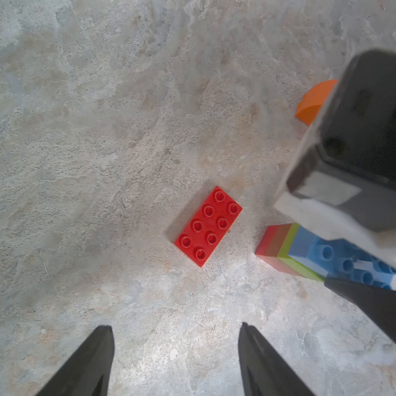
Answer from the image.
How much jaw opening does the red eight-stud oblong brick @ x=207, y=226 require? Roughly is fine.
0.03 metres
Along whichever side is longest, how long is the red eight-stud oblong brick @ x=207, y=226?
Options: 0.12 metres | 0.06 metres | 0.02 metres | 0.03 metres
0.06 metres
What's the range from the camera to the red eight-stud oblong brick @ x=207, y=226?
Options: 0.19 metres | 0.30 metres
0.19 metres
